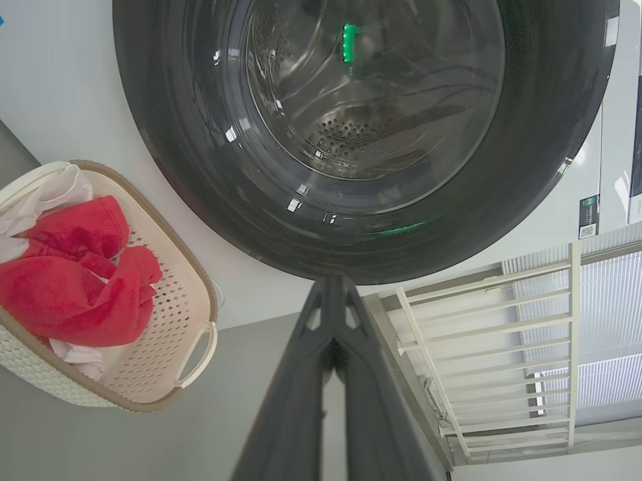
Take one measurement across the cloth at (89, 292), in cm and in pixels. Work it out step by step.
Real size ≈ 18.1 cm
Endpoints: (35, 224), (130, 342)
Size in the image = √((130 − 35)² + (342 − 224)²) = 151 px
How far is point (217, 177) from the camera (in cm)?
41.3
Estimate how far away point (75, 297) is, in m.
0.34
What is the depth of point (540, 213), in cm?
44.1
